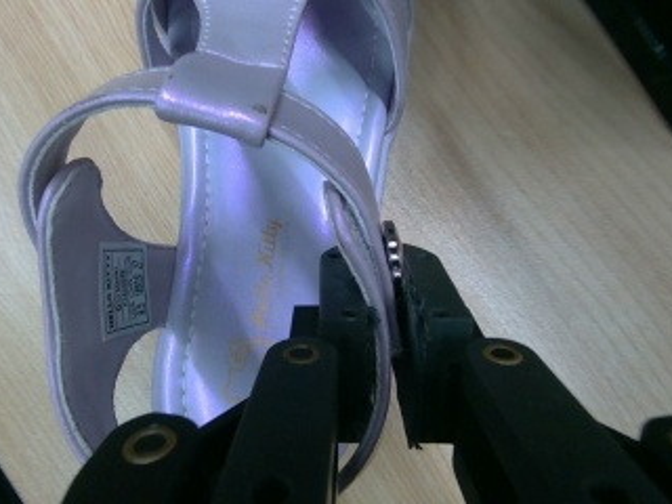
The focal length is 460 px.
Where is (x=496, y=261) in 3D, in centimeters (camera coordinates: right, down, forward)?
(5.2, 0.3, 14.7)

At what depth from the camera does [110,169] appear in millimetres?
147

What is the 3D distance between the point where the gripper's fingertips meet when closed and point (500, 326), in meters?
0.06

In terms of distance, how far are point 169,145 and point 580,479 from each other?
0.460 ft

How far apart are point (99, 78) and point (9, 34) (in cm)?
3.3

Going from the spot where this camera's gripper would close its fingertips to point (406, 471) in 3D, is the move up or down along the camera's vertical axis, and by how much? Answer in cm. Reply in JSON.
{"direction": "down", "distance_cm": 6.3}

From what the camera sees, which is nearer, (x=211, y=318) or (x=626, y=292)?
(x=211, y=318)

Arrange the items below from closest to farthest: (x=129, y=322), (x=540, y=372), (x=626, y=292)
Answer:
(x=540, y=372) < (x=129, y=322) < (x=626, y=292)

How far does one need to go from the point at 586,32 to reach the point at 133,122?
15.1cm

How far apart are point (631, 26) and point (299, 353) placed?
0.14m

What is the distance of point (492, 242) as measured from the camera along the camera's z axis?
0.15 metres

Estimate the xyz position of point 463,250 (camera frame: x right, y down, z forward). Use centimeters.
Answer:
(4.1, 0.0, 14.7)

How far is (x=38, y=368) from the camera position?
0.14m

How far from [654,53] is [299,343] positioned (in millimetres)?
144

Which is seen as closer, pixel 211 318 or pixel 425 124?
pixel 211 318

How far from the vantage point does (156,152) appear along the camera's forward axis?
0.483ft

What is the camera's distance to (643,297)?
146 millimetres

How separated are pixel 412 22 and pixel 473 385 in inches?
4.87

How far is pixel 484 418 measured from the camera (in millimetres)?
61

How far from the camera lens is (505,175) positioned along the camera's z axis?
0.483ft

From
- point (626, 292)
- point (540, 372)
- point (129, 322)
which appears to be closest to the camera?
point (540, 372)

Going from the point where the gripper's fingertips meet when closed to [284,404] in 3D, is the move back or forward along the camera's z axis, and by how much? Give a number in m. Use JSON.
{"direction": "back", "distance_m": 0.052}

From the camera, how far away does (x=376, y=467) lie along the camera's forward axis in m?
0.14

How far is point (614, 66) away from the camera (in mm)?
148

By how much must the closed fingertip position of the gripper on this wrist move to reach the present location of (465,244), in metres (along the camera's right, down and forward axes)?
(0.032, -0.009, 0.034)

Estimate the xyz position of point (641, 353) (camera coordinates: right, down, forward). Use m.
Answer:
(0.098, 0.033, 0.146)

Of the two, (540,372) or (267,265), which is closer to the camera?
(540,372)
